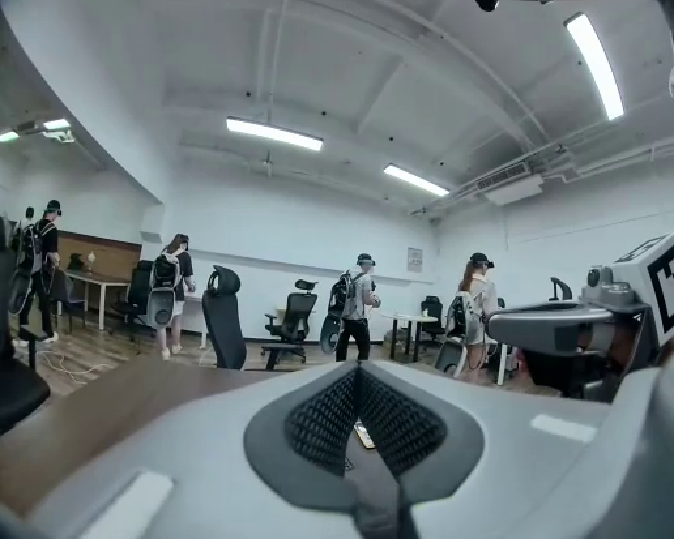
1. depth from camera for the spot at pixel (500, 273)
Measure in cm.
~289 centimeters.
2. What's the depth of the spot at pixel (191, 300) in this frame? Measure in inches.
~115 inches.
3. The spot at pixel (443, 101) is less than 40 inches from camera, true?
No.
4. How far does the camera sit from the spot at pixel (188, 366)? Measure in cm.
~56 centimeters.
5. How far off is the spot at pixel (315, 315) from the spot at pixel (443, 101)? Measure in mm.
~3830 millimeters.
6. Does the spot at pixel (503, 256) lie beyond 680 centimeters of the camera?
No.
